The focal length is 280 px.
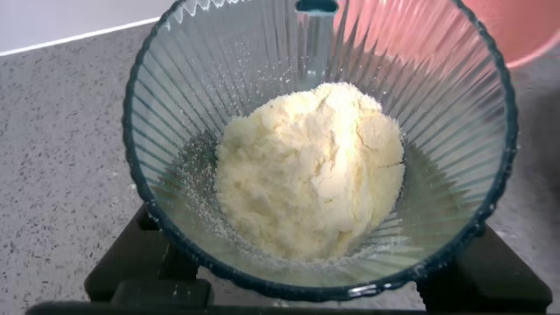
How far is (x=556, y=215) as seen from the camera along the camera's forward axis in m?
0.188

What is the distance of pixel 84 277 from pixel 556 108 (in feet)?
1.242

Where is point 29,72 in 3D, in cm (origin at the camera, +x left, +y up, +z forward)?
(25.7, 8.8, 29.3)

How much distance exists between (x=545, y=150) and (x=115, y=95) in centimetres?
36.0

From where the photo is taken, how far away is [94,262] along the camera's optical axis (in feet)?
0.673

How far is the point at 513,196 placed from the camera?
0.196 m

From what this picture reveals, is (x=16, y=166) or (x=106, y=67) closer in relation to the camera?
(x=16, y=166)

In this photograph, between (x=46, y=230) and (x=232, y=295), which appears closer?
(x=232, y=295)

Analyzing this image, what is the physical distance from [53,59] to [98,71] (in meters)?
0.060

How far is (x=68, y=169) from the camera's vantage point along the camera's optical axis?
0.239m

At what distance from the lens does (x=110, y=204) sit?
223 millimetres

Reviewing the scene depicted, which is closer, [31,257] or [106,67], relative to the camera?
[31,257]

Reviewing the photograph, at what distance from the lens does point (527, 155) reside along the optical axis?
0.207 m

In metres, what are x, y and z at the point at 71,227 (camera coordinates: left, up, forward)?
(0.158, -0.056, 0.217)

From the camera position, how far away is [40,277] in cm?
20.4

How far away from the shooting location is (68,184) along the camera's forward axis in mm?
233

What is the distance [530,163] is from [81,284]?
33.5 cm
